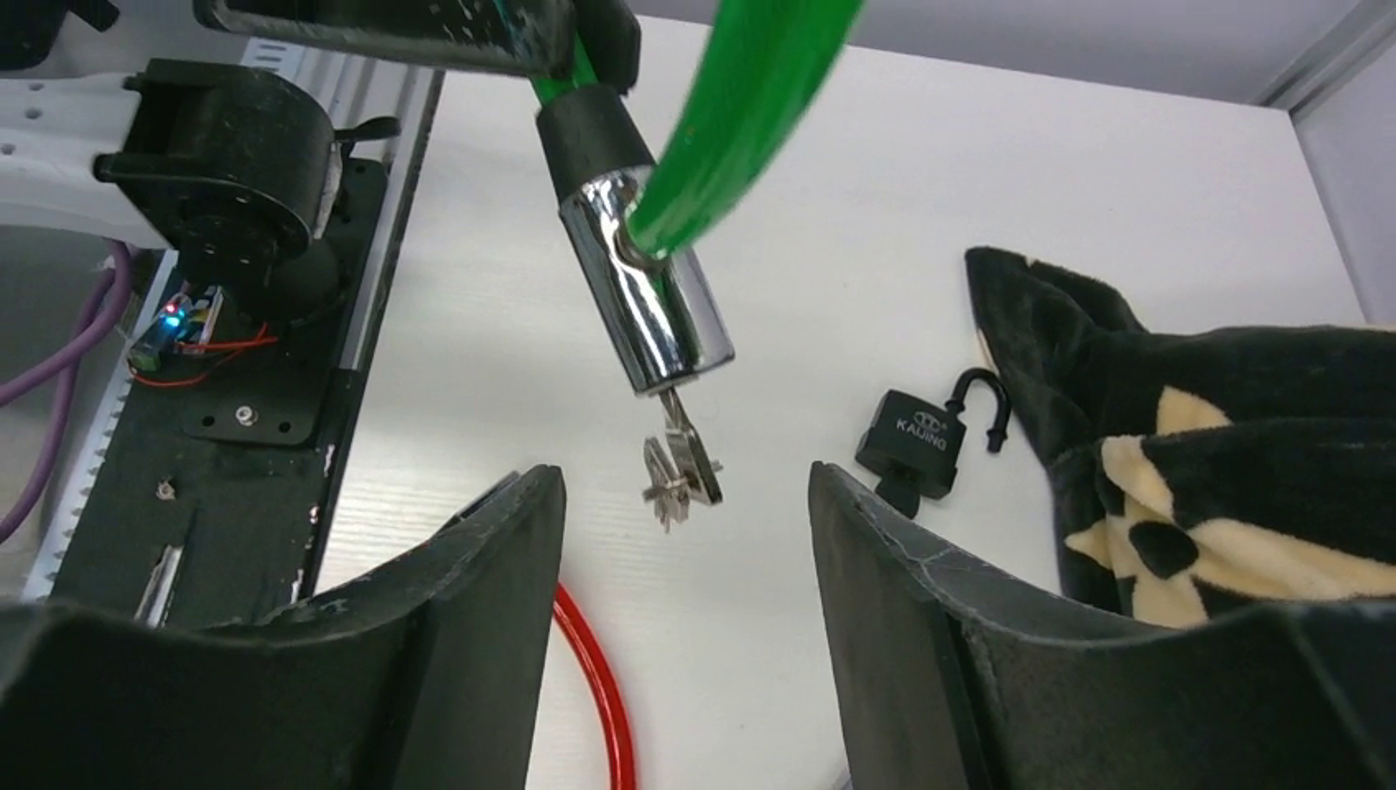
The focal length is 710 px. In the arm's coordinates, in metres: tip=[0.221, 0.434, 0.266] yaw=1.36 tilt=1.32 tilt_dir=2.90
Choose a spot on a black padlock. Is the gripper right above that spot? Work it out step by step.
Black padlock: at (909, 448)
Where the gripper would land: (686, 477)
Offset right in the image: about 0.159 m
Offset up in the image: about 0.096 m
Image right, in the arm's axes = (cos(yaw), sin(yaw)) = (cos(1.36), sin(1.36)) = (0.209, 0.978)
Image up, in the arm's axes = (-sin(yaw), cos(yaw)) = (-0.978, 0.209)
Move = offset right * image right + offset up * image up = 0.159 * (0.209, 0.978) + 0.096 * (-0.978, 0.209) = (-0.061, 0.176) m
Target = tip + move = (0.221, 0.434) + (-0.061, 0.176) = (0.160, 0.610) m
Distance to move = sqrt((-0.061)^2 + 0.176^2) = 0.186 m
Lined up (within 0.02 m)? 0.186 >= 0.02, so no
